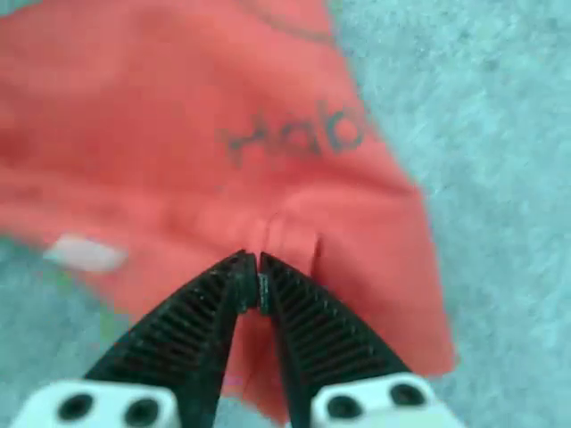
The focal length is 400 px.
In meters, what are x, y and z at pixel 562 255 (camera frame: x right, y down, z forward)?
(0.133, 0.022, 0.192)

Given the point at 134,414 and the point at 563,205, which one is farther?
the point at 563,205

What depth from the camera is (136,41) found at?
14.2cm

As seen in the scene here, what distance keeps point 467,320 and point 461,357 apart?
0.065 ft

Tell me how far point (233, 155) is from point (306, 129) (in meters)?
0.030

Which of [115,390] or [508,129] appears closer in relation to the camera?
[115,390]

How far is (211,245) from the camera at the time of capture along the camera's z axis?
0.158 meters

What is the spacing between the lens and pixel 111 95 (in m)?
0.145

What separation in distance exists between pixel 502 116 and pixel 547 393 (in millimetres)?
150

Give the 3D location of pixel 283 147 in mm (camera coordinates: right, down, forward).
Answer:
(1, -24, 156)

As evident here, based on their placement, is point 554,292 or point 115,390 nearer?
point 115,390

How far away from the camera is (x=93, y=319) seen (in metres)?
0.170

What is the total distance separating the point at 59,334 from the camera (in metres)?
0.170

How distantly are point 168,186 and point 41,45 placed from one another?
0.064 metres

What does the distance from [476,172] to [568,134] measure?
45mm

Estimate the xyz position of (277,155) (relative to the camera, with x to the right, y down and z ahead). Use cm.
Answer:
(-0.1, -2.1, 15.7)

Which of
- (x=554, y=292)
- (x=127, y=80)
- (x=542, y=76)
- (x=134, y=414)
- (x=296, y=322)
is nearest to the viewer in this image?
(x=134, y=414)

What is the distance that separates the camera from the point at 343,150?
0.510ft

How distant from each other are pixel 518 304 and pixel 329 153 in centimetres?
12.3

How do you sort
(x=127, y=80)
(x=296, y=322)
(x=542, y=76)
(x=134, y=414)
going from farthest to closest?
(x=542, y=76)
(x=127, y=80)
(x=296, y=322)
(x=134, y=414)

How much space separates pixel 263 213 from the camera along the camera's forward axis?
160 millimetres

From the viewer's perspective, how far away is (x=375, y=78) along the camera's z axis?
160mm

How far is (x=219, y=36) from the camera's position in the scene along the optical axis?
0.466 feet
